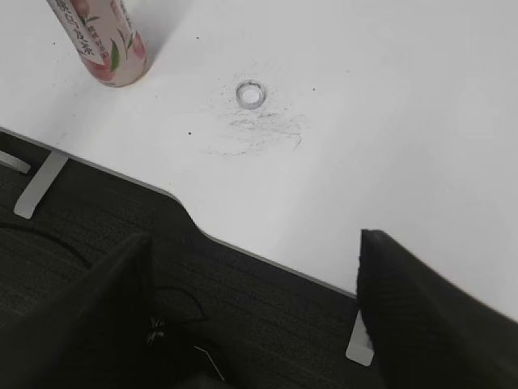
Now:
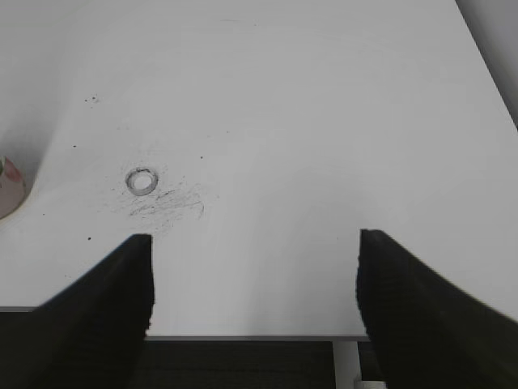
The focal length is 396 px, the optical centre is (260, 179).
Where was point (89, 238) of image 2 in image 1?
[189, 133]
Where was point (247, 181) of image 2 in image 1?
[351, 129]
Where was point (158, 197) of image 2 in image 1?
[260, 115]
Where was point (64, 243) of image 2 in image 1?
[167, 130]
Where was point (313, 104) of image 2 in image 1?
[451, 68]
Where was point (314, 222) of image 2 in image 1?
[405, 194]
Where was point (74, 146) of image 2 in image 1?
[197, 37]
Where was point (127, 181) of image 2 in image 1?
[237, 90]
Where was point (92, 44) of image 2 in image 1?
out of view
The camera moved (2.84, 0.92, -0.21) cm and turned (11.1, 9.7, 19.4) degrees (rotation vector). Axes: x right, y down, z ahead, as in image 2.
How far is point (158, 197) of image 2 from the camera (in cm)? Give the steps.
In image 1: (260, 115)
Lens distortion: small
Corrected for the turn = (260, 115) rotated by (-11.1, -9.7, -19.4) degrees = (185, 206)
Disparity in x = 185 - 158 = 27 px
Pixels from centre = 185 - 260 = -75 px
Depth = (focal length × move right - pixels from centre × move ahead) / disparity = (396 × 2.84 - (-75) × (-0.21)) / 27 = (1124.64 - 15.75) / 27 = 1108.89 / 27 = 41.1 cm
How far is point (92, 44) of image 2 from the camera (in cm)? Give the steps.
In image 1: out of view, so can't triangulate
Depth ≈ 54.9 cm
